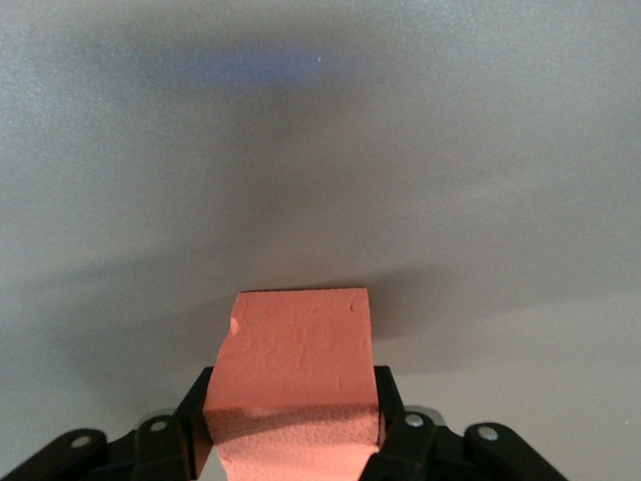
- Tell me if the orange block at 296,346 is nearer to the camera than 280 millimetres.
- yes
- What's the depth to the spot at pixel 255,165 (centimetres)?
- about 15.1 centimetres
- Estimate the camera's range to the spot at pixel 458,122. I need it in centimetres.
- about 14.2 centimetres
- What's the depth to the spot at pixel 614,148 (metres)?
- about 0.146 metres
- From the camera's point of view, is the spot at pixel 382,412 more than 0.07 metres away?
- yes
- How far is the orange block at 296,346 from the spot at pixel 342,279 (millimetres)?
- about 46 millimetres
